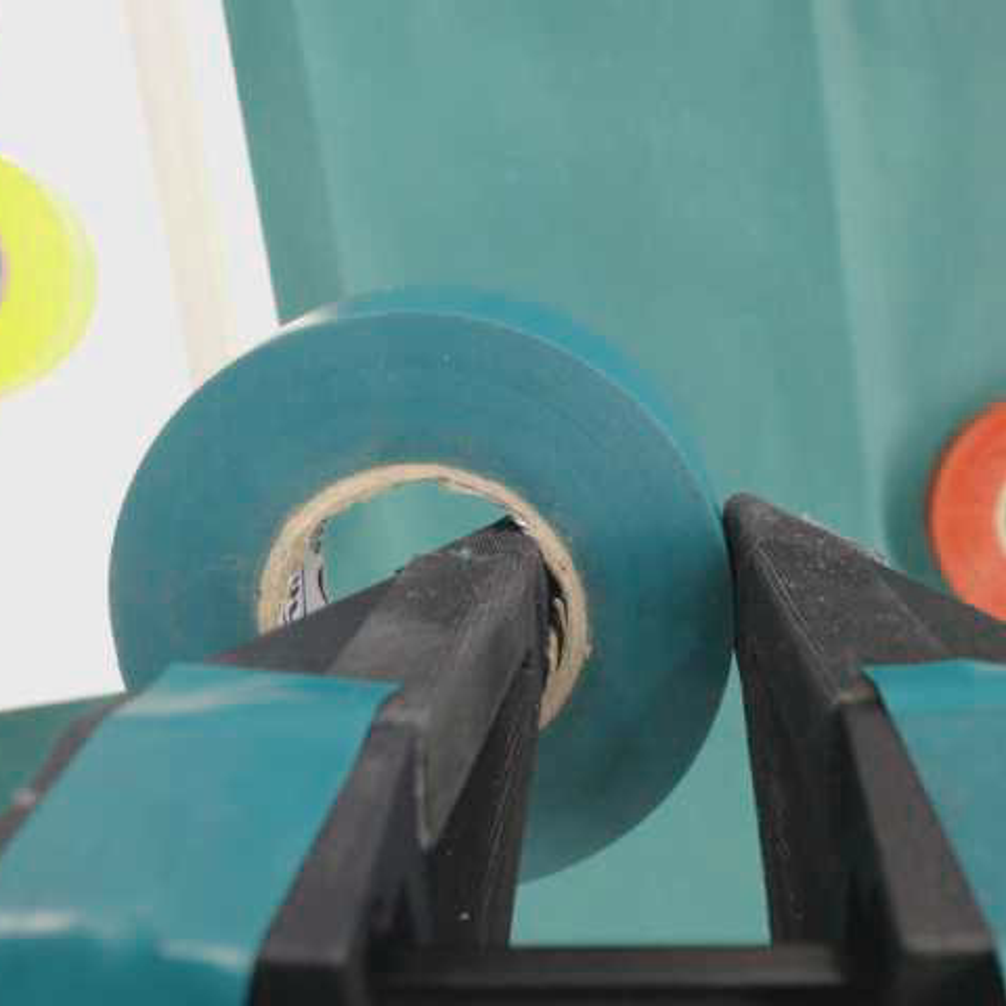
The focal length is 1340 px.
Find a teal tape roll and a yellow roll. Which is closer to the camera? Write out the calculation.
Teal tape roll: at (493, 388), depth ≈ 14.2 cm
Yellow roll: at (36, 315), depth ≈ 40.4 cm
Depths: 14.2 < 40.4
Answer: teal tape roll
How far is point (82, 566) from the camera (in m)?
0.430
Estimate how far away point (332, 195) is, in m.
0.421
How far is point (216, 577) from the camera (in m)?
0.149
